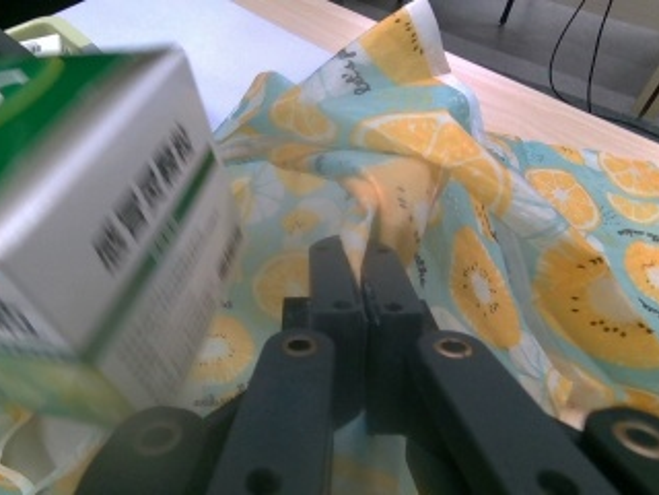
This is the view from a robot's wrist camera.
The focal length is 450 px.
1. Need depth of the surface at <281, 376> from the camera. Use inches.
Around 2.5 inches.
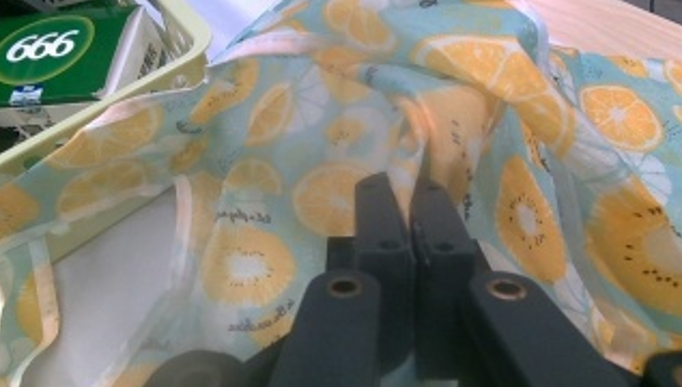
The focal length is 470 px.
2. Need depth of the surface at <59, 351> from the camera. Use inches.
Around 8.9 inches.
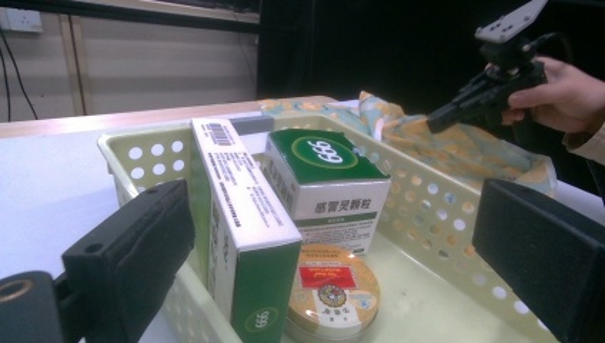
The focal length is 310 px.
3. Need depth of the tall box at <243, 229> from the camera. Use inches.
Around 5.1 inches.
